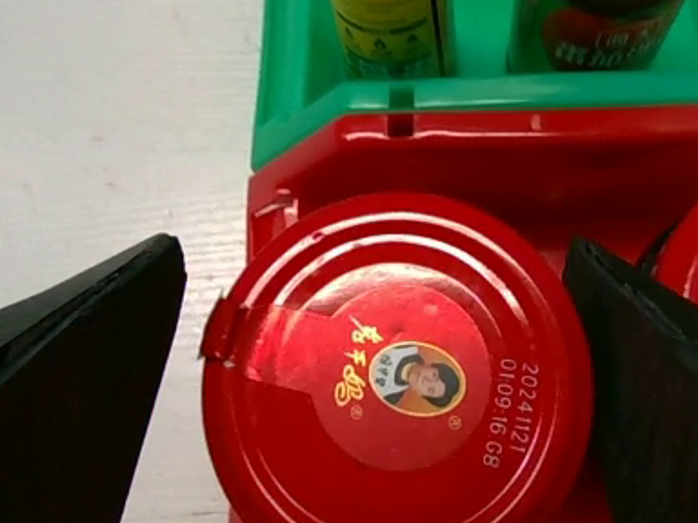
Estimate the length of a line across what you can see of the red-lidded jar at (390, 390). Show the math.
True size ≈ 6.2 cm
Endpoints: (208, 438), (584, 340)
Size in the image = √((584 - 208)² + (438 - 340)²) = 389 px
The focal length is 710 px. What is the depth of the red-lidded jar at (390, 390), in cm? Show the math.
Depth = focal length × true size / size in the image = 710 × 6.2 / 389 = 11.3 cm
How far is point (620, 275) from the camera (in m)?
0.121
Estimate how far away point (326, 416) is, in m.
0.113
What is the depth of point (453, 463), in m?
0.108
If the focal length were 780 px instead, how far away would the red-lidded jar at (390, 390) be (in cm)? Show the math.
Depth = focal length × true size / size in the image = 780 × 6.2 / 389 = 12.4 cm
